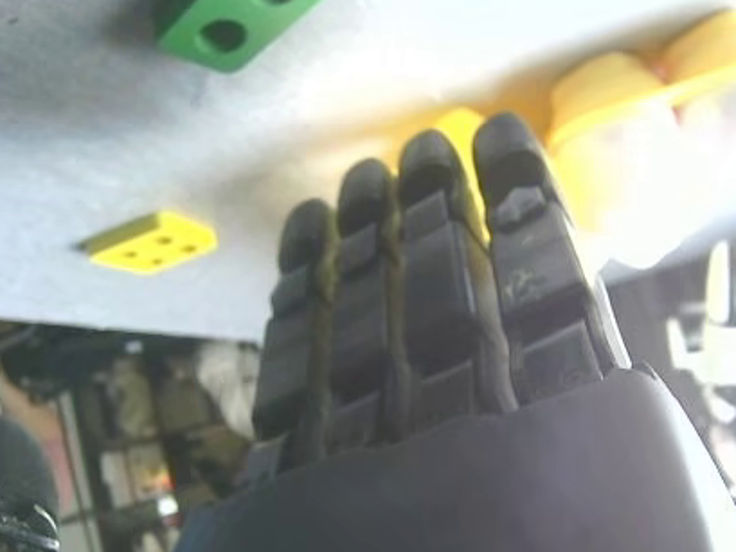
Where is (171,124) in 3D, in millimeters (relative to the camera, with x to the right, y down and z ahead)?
(-64, -49, 199)

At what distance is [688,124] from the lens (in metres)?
0.230

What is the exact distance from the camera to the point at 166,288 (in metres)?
0.338

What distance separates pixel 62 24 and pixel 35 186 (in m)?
0.077

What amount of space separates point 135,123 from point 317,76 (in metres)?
0.059

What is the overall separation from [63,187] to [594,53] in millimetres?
198

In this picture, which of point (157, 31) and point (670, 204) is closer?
point (157, 31)

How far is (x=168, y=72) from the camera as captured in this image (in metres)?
0.175

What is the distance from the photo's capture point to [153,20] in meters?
0.156

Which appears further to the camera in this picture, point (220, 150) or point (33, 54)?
point (220, 150)

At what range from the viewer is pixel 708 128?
228 mm

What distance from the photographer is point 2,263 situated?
253 mm

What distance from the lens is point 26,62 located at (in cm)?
15.5

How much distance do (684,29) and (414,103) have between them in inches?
4.10

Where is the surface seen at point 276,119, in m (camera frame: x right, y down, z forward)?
(-0.032, -0.054, 0.213)

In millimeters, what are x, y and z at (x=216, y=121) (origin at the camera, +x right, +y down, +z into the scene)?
(-50, -51, 204)

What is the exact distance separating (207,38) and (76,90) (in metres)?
0.043

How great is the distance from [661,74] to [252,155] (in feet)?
0.499

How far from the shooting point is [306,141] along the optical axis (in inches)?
9.16

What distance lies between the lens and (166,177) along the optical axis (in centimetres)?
22.7
